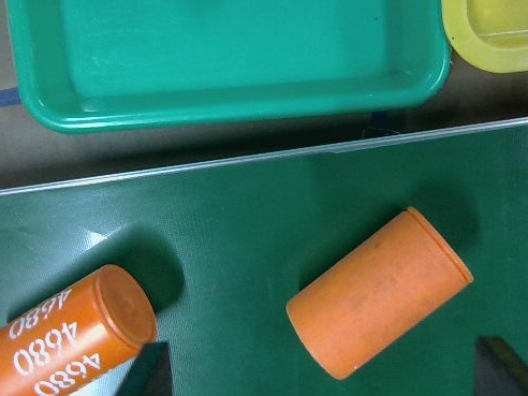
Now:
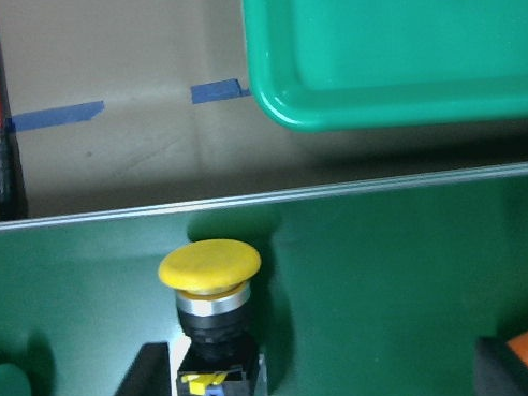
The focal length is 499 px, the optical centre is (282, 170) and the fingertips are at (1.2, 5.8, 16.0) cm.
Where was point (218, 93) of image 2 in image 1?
[4, 100]
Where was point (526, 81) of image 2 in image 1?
[255, 90]
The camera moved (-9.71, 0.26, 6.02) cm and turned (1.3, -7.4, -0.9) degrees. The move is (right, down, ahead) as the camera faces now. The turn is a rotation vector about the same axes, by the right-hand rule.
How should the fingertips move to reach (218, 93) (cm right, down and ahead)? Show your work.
Match in image 1: (4, 100)
Lens distortion: small
Without the rotation = (4, 100) rotated by (-1.3, 7.4, 0.9) degrees = (85, 112)
Disparity in x = 85 − 218 = -133 px
Pixels from centre = 85 − 282 = -197 px
Depth = (focal length × move right − pixels from centre × move ahead) ÷ disparity = (499 × (-9.71) − (-197) × 6.02) ÷ (-133) = (-4845.29 − (-1185.94)) ÷ (-133) = -3659.35 ÷ (-133) = 27.5 cm
Right of the camera = (x − centre x) × depth ÷ focal length = (218 − 282) × 27.5 ÷ 499 = -3.5 cm
Down from the camera = (y − centre y) × depth ÷ focal length = (93 − 170) × 27.5 ÷ 499 = -4.2 cm
Offset = (right, down, depth) − fingertips = (-3.5, -4.2, 27.5) − (1.2, 5.8, 16.0) = (-4.7, -10.0, 11.5) cm
If I closed now, would that point be between the fingertips? no
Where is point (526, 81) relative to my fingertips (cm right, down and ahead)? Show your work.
Match in image 1: (255, 90)
Lens distortion: small
Without the rotation = (255, 90) rotated by (-1.3, 7.4, 0.9) degrees = (321, 102)
Disparity in x = 321 − 526 = -205 px
Pixels from centre = 321 − 282 = 39 px
Depth = (focal length × move right − pixels from centre × move ahead) ÷ disparity = (499 × (-9.71) − 39 × 6.02) ÷ (-205) = (-4845.29 − 234.78) ÷ (-205) = -5080.07 ÷ (-205) = 24.8 cm
Right of the camera = (x − centre x) × depth ÷ focal length = (526 − 282) × 24.8 ÷ 499 = 12.1 cm
Down from the camera = (y − centre y) × depth ÷ focal length = (81 − 170) × 24.8 ÷ 499 = -4.4 cm
Offset = (right, down, depth) − fingertips = (12.1, -4.4, 24.8) − (1.2, 5.8, 16.0) = (10.9, -10.2, 8.8) cm
If I closed now, would that point be between the fingertips? no
